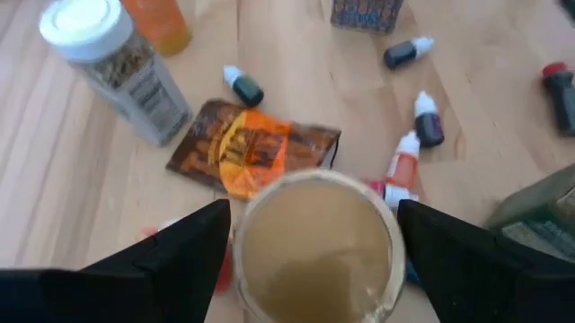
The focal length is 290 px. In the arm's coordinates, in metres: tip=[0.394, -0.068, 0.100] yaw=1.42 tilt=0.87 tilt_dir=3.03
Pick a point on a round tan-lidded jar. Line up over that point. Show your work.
Round tan-lidded jar: at (314, 247)
Going straight down, the gripper lands at: (316, 214)
Error right in the image ≈ -0.001 m
Error up in the image ≈ -0.014 m
Image right, in the arm's axes = (cos(yaw), sin(yaw)) = (cos(1.42), sin(1.42)) = (0.150, 0.989)
Image up, in the arm's axes = (-sin(yaw), cos(yaw)) = (-0.989, 0.150)
Move = error right × image right + error up × image up = -0.001 × (0.150, 0.989) + (-0.014) × (-0.989, 0.150) = (0.014, -0.003) m
Target = tip + move = (0.394, -0.068) + (0.014, -0.003) = (0.408, -0.071) m
Distance to move = √(0.014² + (-0.003)²) = 0.014 m
Already lined up (within 0.02 m)? 0.014 < 0.02, so yes
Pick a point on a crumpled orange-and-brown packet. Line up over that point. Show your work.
Crumpled orange-and-brown packet: at (252, 152)
Going straight down, the gripper lands at: (316, 214)
Error right in the image ≈ -0.043 m
Error up in the image ≈ 0.082 m
Image right, in the arm's axes = (cos(yaw), sin(yaw)) = (cos(1.42), sin(1.42)) = (0.150, 0.989)
Image up, in the arm's axes = (-sin(yaw), cos(yaw)) = (-0.989, 0.150)
Move = error right × image right + error up × image up = -0.043 × (0.150, 0.989) + 0.082 × (-0.989, 0.150) = (-0.088, -0.030) m
Target = tip + move = (0.394, -0.068) + (-0.088, -0.030) = (0.306, -0.098) m
Distance to move = √((-0.088)² + (-0.030)²) = 0.093 m
Already lined up (within 0.02 m)? 0.093 ≥ 0.02, so no
